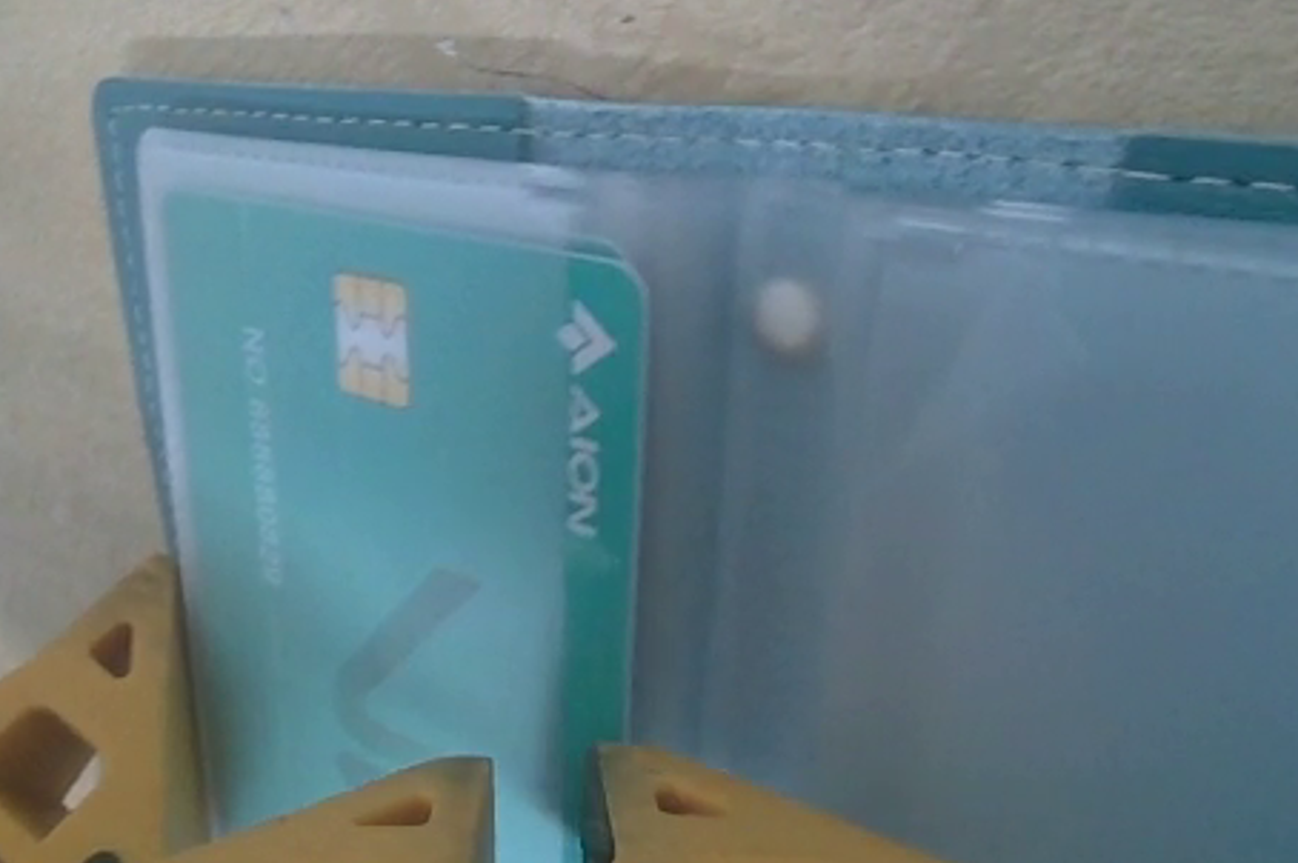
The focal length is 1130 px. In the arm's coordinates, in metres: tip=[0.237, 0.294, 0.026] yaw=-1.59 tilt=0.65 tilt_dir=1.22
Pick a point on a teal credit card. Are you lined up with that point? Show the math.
Teal credit card: pixel (404, 518)
Where the gripper would land if lowered straight down: (592, 764)
Offset right in the image ≈ -0.019 m
Offset up in the image ≈ 0.020 m
Image right, in the arm's axes = (cos(yaw), sin(yaw)) = (cos(-1.59), sin(-1.59)) = (-0.019, -1.000)
Image up, in the arm's axes = (-sin(yaw), cos(yaw)) = (1.000, -0.019)
Move = offset right · image right + offset up · image up = -0.019 · (-0.019, -1.000) + 0.020 · (1.000, -0.019) = (0.020, 0.019) m
Goal = tip + move = (0.237, 0.294) + (0.020, 0.019) = (0.257, 0.313) m
Length of the move = √(0.020² + 0.019²) = 0.028 m
Lined up (within 0.02 m)? 0.028 ≥ 0.02, so no
